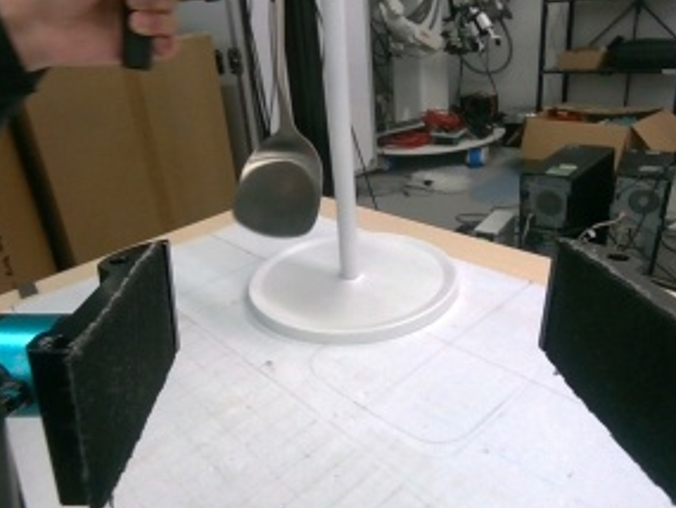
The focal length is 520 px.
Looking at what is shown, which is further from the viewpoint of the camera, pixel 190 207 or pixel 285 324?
pixel 190 207

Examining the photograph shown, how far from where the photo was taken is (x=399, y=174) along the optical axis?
3.13 m

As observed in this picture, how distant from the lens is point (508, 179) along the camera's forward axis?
111.87 inches

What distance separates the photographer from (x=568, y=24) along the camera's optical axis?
10.264 ft

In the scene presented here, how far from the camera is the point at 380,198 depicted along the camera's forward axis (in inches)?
109.95

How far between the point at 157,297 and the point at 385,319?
36.6cm

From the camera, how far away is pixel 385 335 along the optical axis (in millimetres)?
437

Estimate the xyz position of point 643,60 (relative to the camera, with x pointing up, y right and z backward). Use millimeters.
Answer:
(963, 1519, -2644)

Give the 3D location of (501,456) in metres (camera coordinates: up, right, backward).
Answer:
(-0.123, 0.099, -0.319)

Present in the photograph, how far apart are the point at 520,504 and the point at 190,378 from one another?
0.25 meters

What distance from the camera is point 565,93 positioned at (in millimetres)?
3247

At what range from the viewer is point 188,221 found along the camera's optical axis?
2.05 meters

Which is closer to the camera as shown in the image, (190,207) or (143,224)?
(143,224)

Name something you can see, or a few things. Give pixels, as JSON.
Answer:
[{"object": "metal bowl", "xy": [278, 191]}]

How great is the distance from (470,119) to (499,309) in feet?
9.71

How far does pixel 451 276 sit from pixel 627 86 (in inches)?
121.11

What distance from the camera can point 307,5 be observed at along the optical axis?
4.969ft
